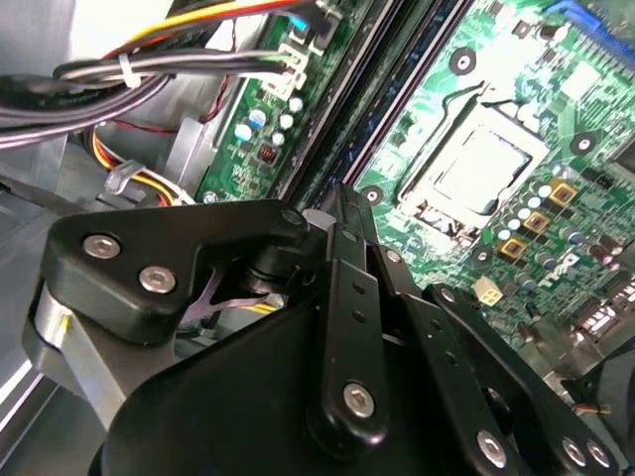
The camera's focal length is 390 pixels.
<question>Is the square processor socket at 488,154 too wide to be grasped by fingers that can open only to 32mm? (Y/N)</question>
<answer>Y</answer>
<question>Express, in the camera's frame, the shift needed to bring the green motherboard at 499,180 to the location of the square processor socket at 488,154: left/right, up/down, forward/back. Answer in millimetres.</question>
<answer>left 8; up 12; back 7</answer>
